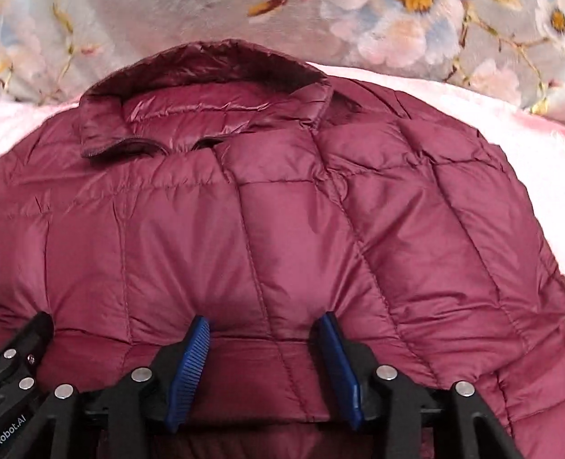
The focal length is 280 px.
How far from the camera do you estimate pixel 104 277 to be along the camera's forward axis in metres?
0.12

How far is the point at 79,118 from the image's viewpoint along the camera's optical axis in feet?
0.68

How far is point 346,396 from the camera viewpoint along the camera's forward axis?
0.07m

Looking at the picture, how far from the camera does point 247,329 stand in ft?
0.35

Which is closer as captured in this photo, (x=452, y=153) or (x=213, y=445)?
(x=213, y=445)

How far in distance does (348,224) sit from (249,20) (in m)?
0.31

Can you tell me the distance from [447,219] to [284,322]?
4.04 inches

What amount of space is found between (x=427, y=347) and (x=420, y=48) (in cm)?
40.7

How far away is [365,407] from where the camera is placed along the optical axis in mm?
63

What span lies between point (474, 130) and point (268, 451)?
270 millimetres

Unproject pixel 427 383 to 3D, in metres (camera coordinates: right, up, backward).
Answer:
(0.057, -0.057, -0.084)

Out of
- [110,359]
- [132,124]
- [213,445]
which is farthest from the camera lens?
[132,124]

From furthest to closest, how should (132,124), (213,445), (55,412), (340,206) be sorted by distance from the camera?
(132,124) > (340,206) > (213,445) > (55,412)

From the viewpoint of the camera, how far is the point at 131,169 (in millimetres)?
168

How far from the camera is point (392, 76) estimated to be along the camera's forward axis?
343 millimetres

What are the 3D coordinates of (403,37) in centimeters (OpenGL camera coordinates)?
(17.5, 27.3, -29.6)

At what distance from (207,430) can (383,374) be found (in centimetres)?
6.4

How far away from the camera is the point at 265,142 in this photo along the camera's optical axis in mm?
174

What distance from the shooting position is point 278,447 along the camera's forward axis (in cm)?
7.3

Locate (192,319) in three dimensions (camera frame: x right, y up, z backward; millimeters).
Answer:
(-39, -39, -112)

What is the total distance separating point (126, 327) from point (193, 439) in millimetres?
62

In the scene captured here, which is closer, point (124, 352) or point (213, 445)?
point (213, 445)

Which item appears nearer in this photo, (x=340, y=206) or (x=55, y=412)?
(x=55, y=412)
